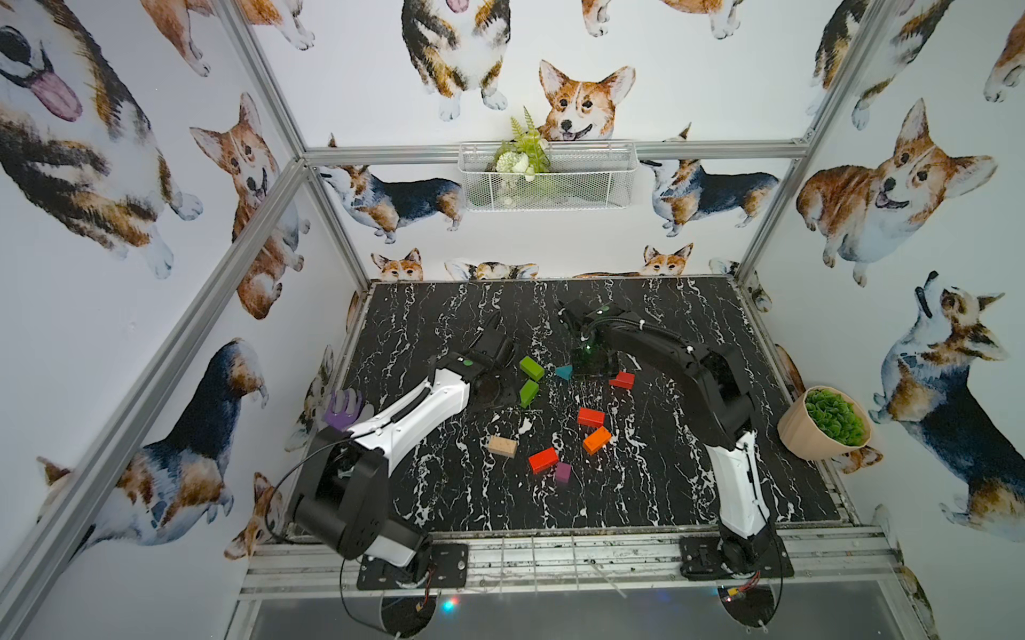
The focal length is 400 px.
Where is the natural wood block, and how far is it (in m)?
(504, 447), 0.877 m
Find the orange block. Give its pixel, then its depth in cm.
(598, 440), 88.8 cm
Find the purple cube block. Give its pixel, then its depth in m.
(564, 470), 0.862 m
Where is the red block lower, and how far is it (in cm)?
(541, 462), 85.6 cm
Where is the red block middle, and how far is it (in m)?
(588, 417), 0.923 m
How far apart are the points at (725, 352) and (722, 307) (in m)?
0.665
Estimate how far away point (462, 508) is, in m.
0.824
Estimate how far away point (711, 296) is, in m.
1.210
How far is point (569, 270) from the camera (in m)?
1.274
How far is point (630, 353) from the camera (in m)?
0.669
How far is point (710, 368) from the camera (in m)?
0.600
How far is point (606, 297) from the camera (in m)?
1.208
